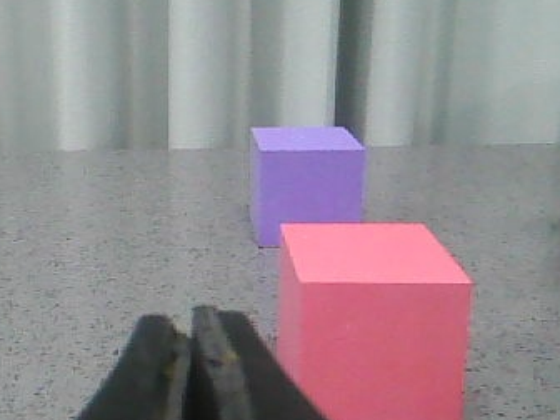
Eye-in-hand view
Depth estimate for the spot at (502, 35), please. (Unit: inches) 29.3 in
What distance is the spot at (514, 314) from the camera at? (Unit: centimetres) 42.0 cm
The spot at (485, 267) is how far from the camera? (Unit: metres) 0.475 m
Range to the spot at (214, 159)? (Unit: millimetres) 682 mm
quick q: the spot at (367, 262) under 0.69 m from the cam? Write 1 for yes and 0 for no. 1
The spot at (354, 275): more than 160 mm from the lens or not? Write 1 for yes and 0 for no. 1
